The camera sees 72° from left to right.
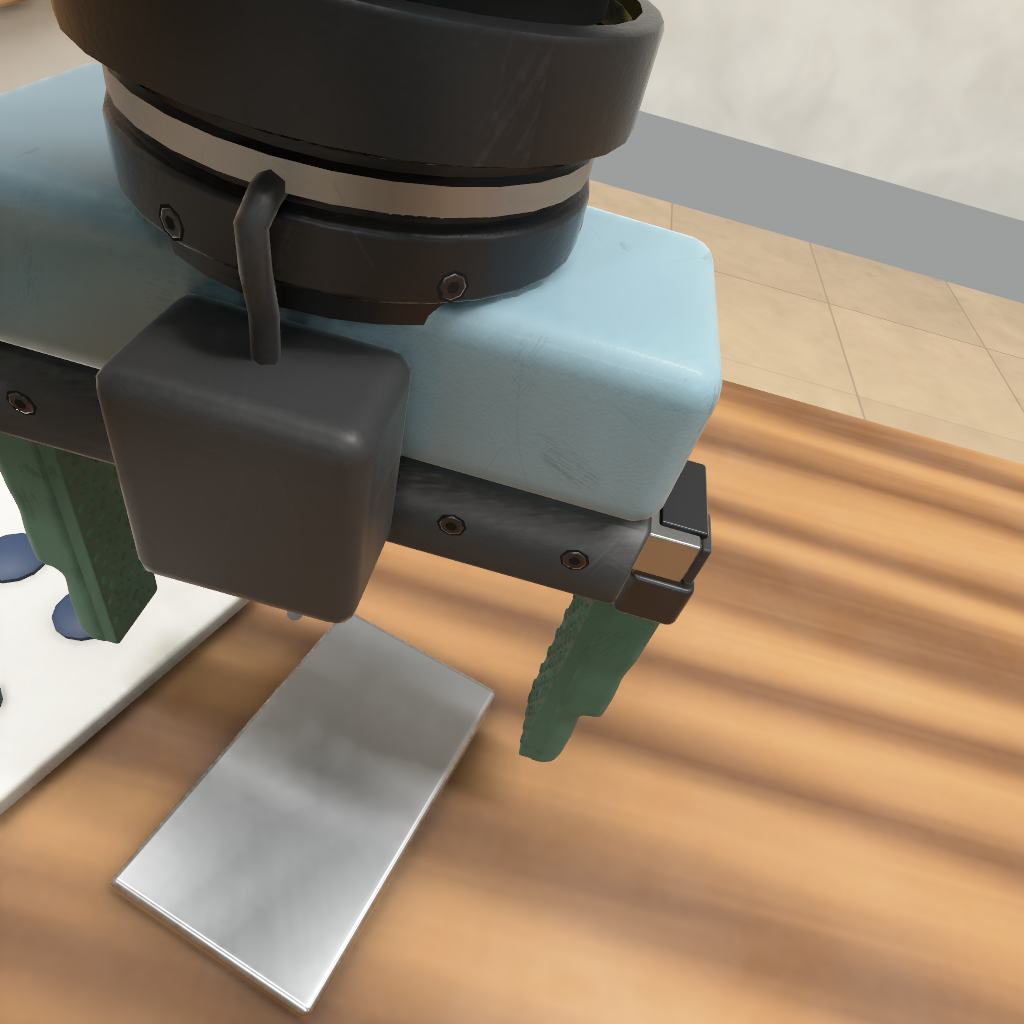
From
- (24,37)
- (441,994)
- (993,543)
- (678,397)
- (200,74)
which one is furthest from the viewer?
(993,543)

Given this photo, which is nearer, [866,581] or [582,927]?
[582,927]

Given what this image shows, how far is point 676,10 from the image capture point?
3.465 metres

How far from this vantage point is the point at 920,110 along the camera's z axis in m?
3.567

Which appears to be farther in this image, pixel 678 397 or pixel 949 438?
pixel 949 438

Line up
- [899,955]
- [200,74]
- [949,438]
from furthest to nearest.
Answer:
1. [949,438]
2. [899,955]
3. [200,74]

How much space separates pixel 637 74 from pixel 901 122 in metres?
4.519

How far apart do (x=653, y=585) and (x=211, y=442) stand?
3.16 inches

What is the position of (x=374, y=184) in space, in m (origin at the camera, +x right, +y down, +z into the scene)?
(-0.014, -0.034, 0.072)

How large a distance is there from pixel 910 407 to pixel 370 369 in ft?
7.883

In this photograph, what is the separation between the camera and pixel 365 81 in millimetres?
62

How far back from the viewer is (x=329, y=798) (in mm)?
196

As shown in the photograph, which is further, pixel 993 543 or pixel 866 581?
pixel 993 543

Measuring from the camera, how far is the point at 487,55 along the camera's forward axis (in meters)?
0.062

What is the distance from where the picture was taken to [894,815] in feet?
0.778

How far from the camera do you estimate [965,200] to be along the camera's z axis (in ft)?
12.491

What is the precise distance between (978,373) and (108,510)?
2834 millimetres

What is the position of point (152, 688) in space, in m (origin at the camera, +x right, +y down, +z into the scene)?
(-0.111, 0.054, 0.215)

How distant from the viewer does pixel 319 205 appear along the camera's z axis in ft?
0.244

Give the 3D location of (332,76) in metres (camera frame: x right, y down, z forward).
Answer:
(-0.016, -0.038, 0.061)

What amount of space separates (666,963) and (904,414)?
7.380 ft

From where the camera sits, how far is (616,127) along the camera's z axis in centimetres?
8.0

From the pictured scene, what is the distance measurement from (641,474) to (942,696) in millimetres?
249
